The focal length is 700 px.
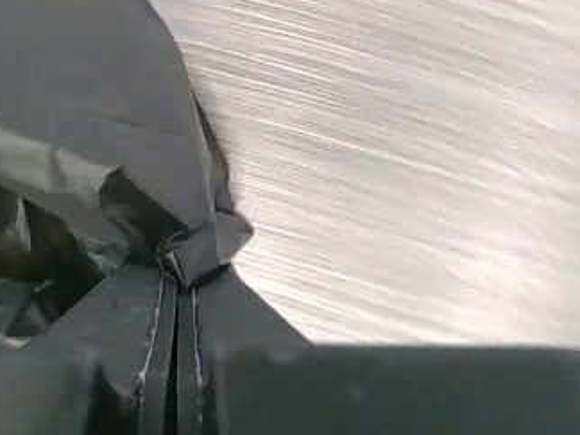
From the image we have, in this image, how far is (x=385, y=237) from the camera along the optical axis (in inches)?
15.95

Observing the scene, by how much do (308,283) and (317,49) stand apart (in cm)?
13.2

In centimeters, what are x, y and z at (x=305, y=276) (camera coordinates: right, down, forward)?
(0.7, 3.2, 39.9)

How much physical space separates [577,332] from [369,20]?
209 mm

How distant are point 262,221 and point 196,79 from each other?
0.087 metres

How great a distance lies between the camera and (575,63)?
1.372 ft

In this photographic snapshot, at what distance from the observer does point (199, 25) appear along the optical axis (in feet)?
1.268

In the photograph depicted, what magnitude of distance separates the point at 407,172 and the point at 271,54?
10.1cm

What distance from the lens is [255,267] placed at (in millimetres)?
395

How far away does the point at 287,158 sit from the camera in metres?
0.396

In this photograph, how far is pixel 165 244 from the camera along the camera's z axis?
0.122 m

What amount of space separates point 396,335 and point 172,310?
327 millimetres

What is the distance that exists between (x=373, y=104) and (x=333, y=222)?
0.070m

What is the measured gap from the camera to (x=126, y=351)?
0.078 m

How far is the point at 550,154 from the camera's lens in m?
0.417

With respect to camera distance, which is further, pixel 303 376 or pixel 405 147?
pixel 405 147

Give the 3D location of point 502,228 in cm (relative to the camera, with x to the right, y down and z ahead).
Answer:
(11.7, 0.5, 41.4)

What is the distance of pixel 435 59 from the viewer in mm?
407

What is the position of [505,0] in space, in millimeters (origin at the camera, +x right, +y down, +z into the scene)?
(123, -125, 411)

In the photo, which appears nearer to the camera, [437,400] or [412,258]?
[437,400]
